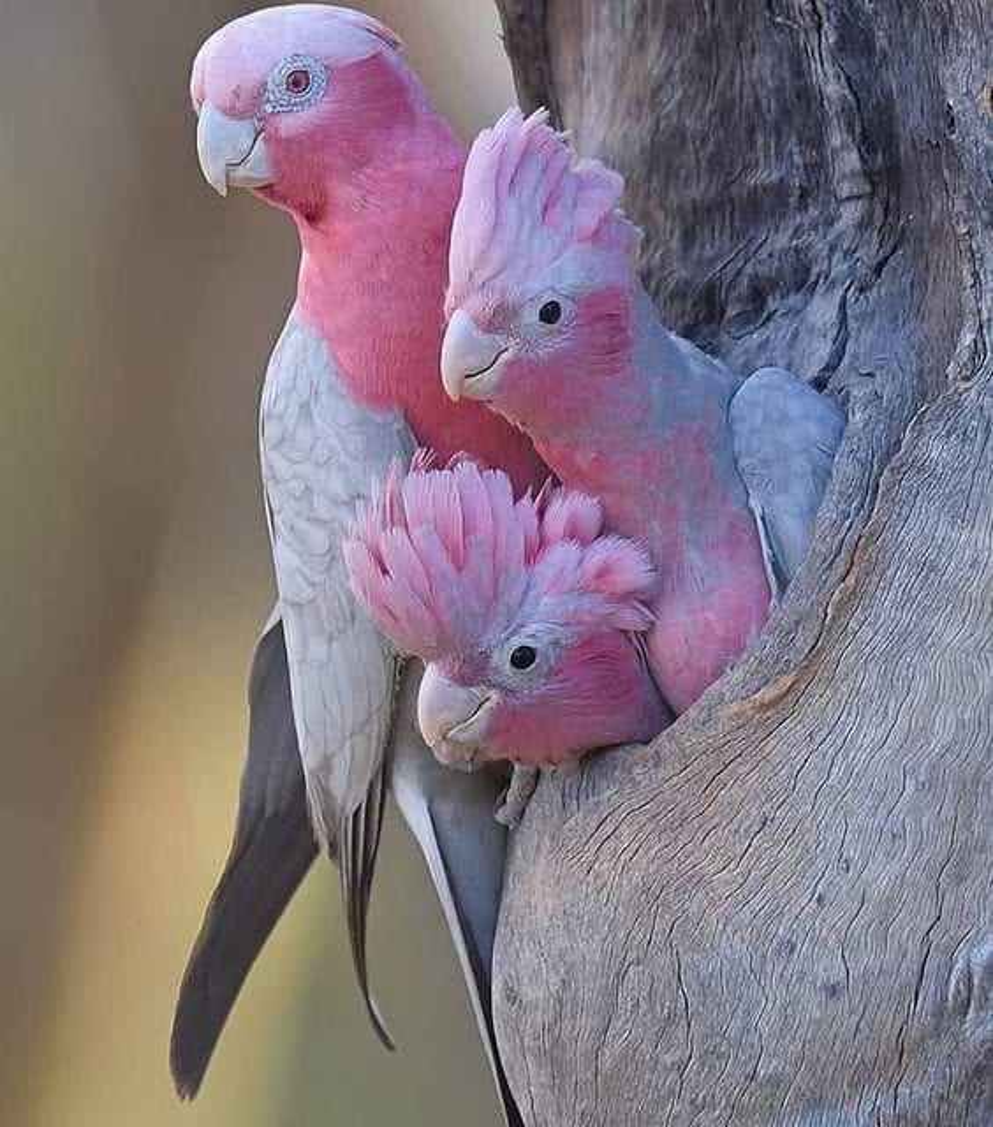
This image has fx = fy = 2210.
Input: Along its longest axis, how long is the pink and grey cockatoo at <323, 462>?
(a) 326 millimetres
(b) 716 millimetres
(c) 148 millimetres
Output: a
Input: How far away from the viewer does the galah at <627, 395> sit?
(a) 1409 millimetres
(b) 443 millimetres
(c) 651 millimetres
(d) 958 millimetres
Output: c
Input: The pink and grey cockatoo at <323, 462> is how far from the camera?
(a) 1435 millimetres
(b) 2918 millimetres
(c) 706 millimetres
(d) 347 millimetres
Output: c
